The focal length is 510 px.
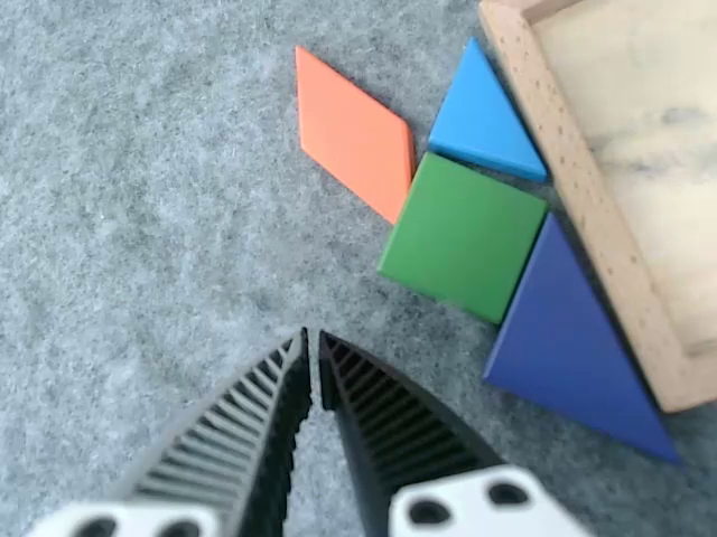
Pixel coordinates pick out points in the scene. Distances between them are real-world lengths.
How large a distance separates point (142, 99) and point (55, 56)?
3.6 centimetres

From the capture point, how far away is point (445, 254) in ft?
0.40

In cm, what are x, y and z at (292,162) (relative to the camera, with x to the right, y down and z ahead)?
(-1.6, -2.9, 14.4)

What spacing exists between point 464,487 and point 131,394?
0.353ft

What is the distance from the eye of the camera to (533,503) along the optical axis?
0.233ft

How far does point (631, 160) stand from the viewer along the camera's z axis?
0.405 feet

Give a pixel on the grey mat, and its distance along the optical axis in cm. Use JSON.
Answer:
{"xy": [136, 224], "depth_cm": 15.0}

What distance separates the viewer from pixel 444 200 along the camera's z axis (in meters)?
0.12

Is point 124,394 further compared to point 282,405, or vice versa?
point 124,394

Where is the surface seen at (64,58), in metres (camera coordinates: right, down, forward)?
(-0.089, -0.065, 0.161)

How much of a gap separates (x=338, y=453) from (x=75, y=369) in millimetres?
82

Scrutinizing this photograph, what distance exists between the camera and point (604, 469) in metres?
0.12

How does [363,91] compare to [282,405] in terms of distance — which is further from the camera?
[363,91]

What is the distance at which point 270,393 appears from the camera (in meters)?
0.10

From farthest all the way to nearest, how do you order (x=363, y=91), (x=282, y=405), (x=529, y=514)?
(x=363, y=91) → (x=282, y=405) → (x=529, y=514)

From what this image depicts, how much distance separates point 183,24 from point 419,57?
0.07 metres

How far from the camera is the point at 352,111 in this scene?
130 millimetres

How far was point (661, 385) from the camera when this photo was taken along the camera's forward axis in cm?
11.6
